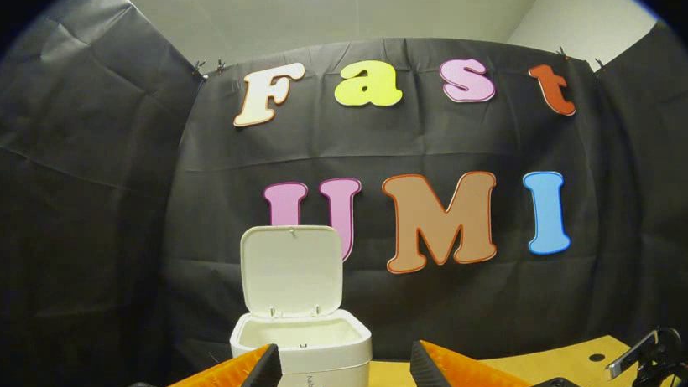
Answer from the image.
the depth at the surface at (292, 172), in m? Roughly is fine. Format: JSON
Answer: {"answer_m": 0.82}
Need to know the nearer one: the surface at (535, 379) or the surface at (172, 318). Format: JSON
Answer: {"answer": "surface at (535, 379)"}
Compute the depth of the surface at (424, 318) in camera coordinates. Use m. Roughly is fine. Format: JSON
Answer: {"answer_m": 0.66}
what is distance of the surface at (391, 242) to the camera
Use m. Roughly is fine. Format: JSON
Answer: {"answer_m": 0.71}
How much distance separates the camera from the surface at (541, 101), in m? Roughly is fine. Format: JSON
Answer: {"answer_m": 0.66}
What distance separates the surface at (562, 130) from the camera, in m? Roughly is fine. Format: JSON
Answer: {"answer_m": 0.63}
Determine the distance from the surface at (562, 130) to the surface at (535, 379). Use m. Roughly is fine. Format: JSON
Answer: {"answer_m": 0.85}
